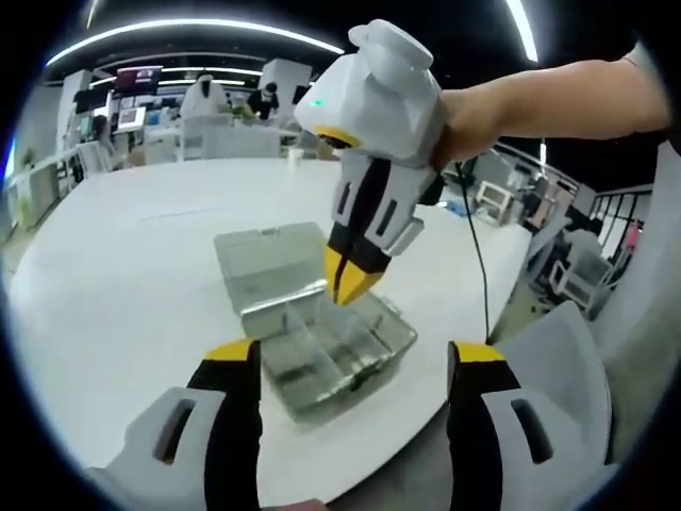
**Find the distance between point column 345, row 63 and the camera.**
About 9.0cm.

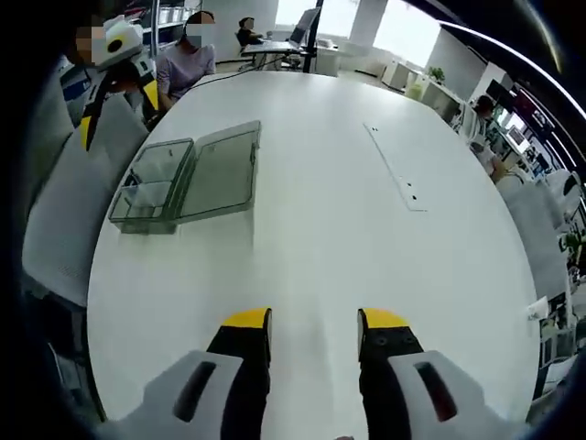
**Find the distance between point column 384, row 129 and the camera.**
About 47.0cm.

